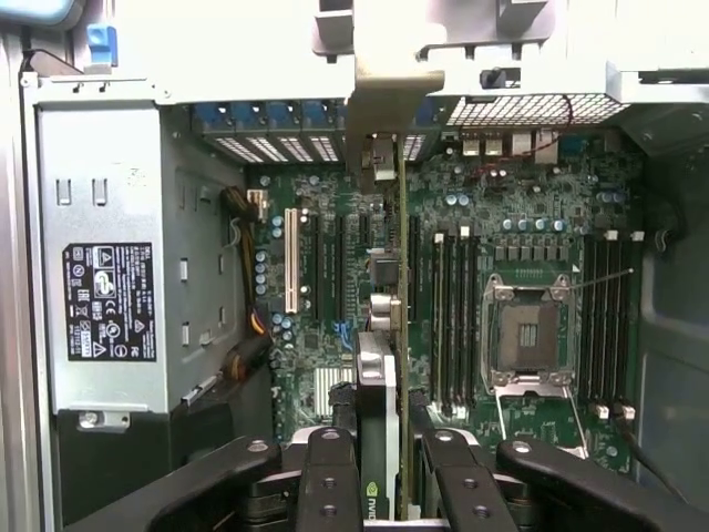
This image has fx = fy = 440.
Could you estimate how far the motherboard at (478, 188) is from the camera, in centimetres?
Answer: 36
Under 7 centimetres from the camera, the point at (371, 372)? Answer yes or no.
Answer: No.
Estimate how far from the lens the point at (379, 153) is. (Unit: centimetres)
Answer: 14
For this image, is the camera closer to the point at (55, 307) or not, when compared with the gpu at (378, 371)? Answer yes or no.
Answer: No.
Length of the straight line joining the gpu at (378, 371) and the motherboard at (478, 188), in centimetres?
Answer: 26
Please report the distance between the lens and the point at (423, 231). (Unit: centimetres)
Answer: 37
